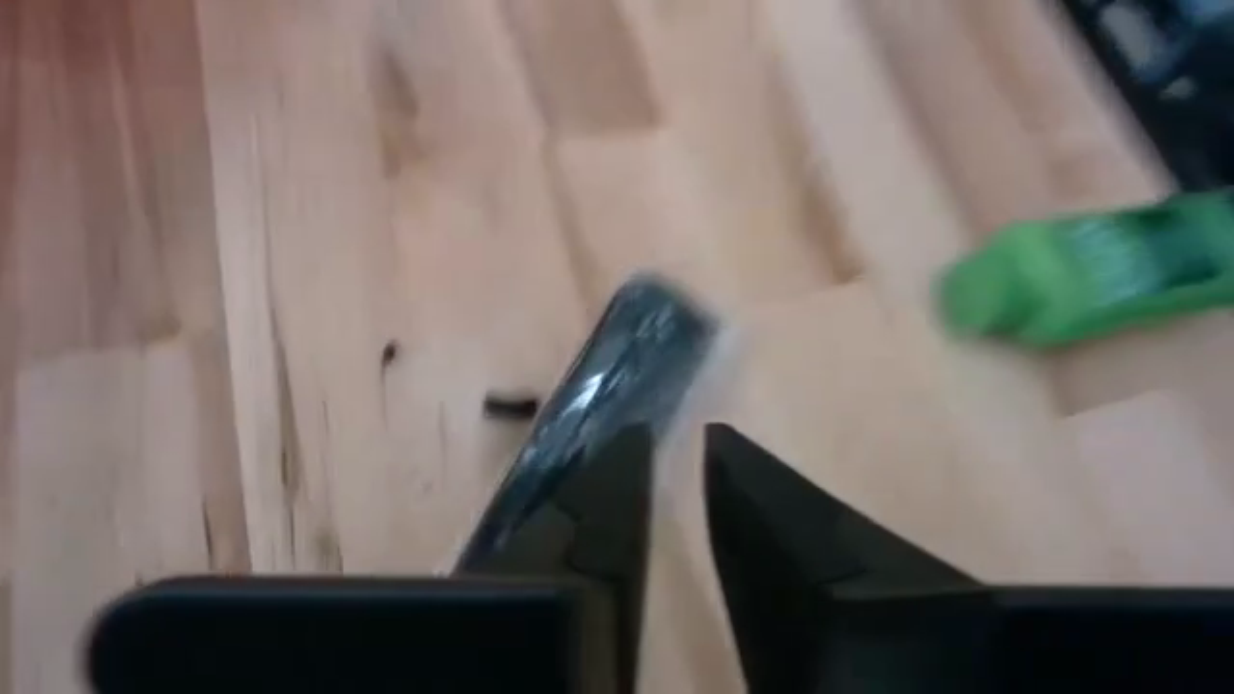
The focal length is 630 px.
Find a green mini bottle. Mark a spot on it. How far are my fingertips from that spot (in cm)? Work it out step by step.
Where the fingertips would meet: pixel (678, 462), depth ≈ 11.0 cm
Green mini bottle: pixel (1073, 278), depth ≈ 16.9 cm
Ahead = object depth - fingertip depth = 16.9 - 11.0 = 5.9 cm
Right of the fingertips ≈ 11.4 cm
Down from the fingertips ≈ -3.9 cm
Total distance = √(ahead² + right² + down²) = √(5.9² + 11.4² + (-3.9)²) = 13.4 cm
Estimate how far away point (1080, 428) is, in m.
0.180
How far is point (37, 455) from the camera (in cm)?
13.3
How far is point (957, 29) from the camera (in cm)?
23.2
